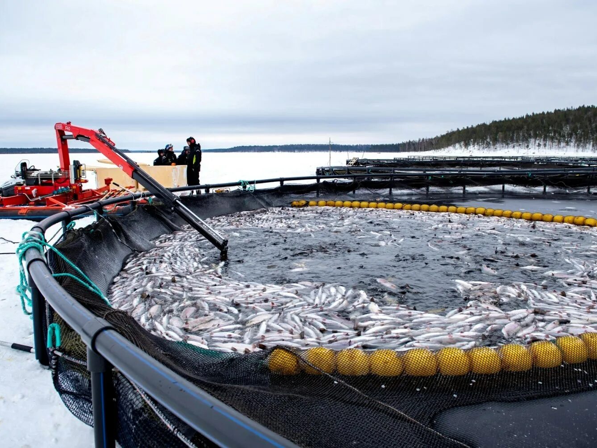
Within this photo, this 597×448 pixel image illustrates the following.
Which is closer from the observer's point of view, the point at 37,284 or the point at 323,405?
the point at 37,284

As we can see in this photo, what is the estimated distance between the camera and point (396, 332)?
15.6 feet

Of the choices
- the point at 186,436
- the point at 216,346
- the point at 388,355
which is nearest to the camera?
the point at 186,436

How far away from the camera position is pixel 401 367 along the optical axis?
3.67 m

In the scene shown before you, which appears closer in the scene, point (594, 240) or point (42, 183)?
point (594, 240)

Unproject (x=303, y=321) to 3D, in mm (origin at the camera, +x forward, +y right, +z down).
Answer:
(5101, 69, 1206)

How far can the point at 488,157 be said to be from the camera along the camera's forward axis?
144 ft

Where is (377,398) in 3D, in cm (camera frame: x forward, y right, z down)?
(332, 64, 140)

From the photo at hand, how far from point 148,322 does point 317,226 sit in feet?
22.5

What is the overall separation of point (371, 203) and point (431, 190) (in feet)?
21.1

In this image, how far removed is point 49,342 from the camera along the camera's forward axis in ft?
9.89

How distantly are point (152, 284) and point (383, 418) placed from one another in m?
4.63

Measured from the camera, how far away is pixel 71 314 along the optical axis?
6.23 feet

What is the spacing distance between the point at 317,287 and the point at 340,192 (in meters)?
11.1

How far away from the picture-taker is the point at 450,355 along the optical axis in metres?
3.73

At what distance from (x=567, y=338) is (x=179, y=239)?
8.01 metres

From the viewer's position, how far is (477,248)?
8.58m

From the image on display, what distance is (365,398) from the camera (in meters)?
2.96

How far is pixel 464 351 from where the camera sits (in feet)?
12.4

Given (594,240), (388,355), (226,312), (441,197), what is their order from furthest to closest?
(441,197) > (594,240) > (226,312) > (388,355)

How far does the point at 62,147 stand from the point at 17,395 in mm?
10941

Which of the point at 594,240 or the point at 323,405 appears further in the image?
the point at 594,240

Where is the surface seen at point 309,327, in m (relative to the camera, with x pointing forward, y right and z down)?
(4.92, 0.14, 1.23)
